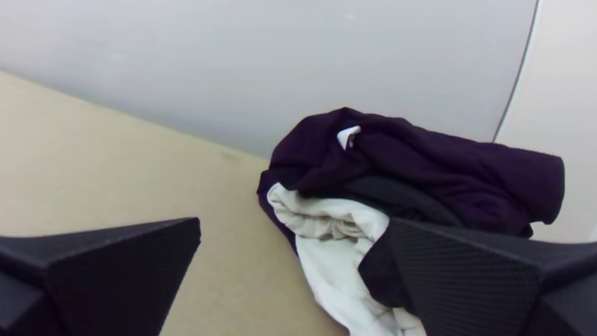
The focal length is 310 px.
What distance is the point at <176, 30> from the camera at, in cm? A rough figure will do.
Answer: The range from the camera to the point at <176, 30> is 52 centimeters.
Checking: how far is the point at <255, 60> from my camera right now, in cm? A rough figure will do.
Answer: The point at <255, 60> sits 55 centimeters from the camera.
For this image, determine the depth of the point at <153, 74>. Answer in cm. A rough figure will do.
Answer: The distance between the lens and the point at <153, 74> is 54 centimeters.
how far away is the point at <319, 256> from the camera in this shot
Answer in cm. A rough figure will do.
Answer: The point at <319, 256> sits 29 centimeters from the camera.
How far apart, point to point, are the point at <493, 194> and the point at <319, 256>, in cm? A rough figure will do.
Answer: The straight-line distance between the point at <493, 194> and the point at <319, 256> is 17 centimeters.
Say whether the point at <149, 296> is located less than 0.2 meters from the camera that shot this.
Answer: Yes
